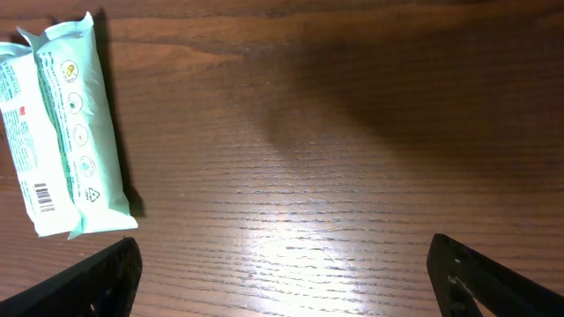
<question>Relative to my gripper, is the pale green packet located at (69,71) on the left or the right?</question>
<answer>Left, that's it.</answer>
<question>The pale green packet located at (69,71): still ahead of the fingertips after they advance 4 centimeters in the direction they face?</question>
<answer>Yes.</answer>
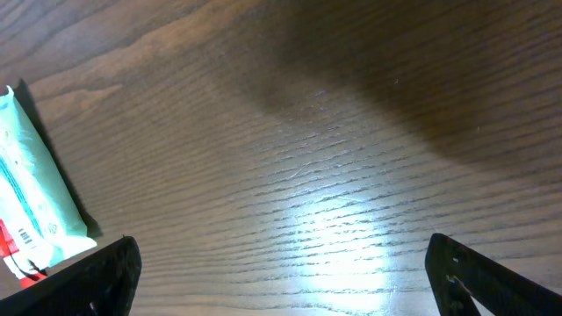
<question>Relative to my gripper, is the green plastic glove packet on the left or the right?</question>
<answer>Left, that's it.</answer>
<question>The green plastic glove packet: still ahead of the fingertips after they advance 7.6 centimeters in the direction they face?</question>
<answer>Yes.</answer>
